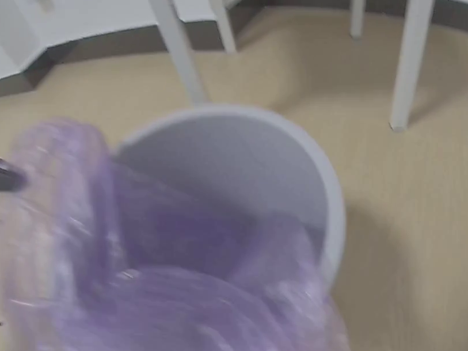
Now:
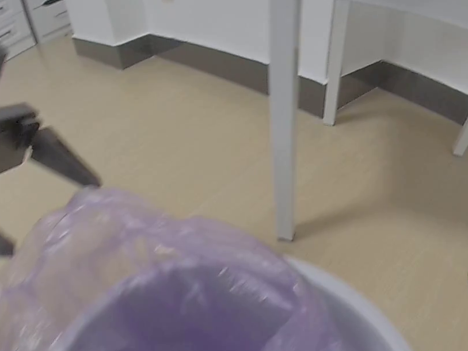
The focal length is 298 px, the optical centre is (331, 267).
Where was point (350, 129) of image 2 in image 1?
[252, 50]
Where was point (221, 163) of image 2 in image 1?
[149, 120]
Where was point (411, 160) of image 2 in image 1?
[314, 55]
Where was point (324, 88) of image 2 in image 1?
[215, 23]
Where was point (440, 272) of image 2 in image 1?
[363, 131]
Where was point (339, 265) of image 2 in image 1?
hidden
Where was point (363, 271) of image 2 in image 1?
hidden
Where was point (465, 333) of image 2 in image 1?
[400, 170]
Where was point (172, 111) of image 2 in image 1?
[92, 100]
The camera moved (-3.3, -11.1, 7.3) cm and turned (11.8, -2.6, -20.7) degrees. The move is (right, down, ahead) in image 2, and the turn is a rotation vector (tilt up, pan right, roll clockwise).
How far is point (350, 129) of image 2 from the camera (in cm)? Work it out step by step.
In image 1: (252, 50)
Lens distortion: too large to triangulate
Depth ~ 68.6 cm
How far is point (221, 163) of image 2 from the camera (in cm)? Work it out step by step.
In image 1: (149, 120)
Lens distortion: too large to triangulate
Depth ~ 57.5 cm
